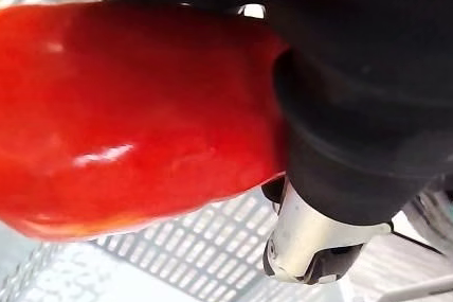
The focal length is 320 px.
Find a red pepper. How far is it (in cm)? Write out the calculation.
Pixel: (95, 113)
Edges: (103, 1), (103, 233)
Span in pixels = 233 - 1 = 232 px
Actual span ≈ 5.5 cm
Depth = focal length × actual span / span in pixels = 320 × 5.5 / 232 = 7.6 cm
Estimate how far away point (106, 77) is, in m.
0.072
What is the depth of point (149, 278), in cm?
39.0
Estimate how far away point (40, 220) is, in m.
0.073
